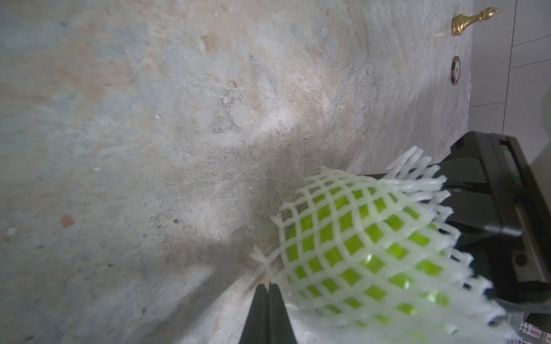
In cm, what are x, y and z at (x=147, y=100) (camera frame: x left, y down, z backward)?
(4.5, -2.8, -7.2)

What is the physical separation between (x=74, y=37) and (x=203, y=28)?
4.3 cm

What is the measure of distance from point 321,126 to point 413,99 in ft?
0.567

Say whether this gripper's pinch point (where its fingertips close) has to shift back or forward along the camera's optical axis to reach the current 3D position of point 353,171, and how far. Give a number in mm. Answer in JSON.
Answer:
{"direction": "forward", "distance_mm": 70}

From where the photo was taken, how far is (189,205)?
8.5cm

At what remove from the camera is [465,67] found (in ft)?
1.155

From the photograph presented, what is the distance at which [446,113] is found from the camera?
31.2cm

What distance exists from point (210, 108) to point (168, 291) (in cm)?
7.7

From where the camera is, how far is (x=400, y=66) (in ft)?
0.656

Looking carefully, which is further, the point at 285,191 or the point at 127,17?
the point at 285,191

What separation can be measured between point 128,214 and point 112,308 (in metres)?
0.033

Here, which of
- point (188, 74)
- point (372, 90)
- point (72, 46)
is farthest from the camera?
point (372, 90)

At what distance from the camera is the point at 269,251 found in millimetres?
116

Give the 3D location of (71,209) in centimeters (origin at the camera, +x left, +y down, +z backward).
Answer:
(6.4, 0.9, -6.3)

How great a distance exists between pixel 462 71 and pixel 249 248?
1.572 ft

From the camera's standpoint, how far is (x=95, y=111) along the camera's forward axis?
64 millimetres

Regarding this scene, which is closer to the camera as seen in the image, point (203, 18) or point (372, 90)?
point (203, 18)

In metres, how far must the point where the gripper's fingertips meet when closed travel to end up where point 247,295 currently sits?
0.021

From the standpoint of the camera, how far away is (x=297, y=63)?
115 mm

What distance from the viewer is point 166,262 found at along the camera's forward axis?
82mm

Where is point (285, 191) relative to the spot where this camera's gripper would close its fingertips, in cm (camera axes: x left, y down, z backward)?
(-1.1, -4.4, -2.4)

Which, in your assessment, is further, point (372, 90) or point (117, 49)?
point (372, 90)

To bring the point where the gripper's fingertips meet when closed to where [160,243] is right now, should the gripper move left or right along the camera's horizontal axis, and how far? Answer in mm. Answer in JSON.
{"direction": "left", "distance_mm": 44}

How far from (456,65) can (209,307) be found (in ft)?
1.535

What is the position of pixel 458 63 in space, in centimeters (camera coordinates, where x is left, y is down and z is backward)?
(-31.8, -18.4, -32.1)

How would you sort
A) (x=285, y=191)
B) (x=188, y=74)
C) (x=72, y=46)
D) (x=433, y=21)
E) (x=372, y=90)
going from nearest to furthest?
(x=72, y=46) → (x=188, y=74) → (x=285, y=191) → (x=372, y=90) → (x=433, y=21)

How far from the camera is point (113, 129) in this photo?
6.7 cm
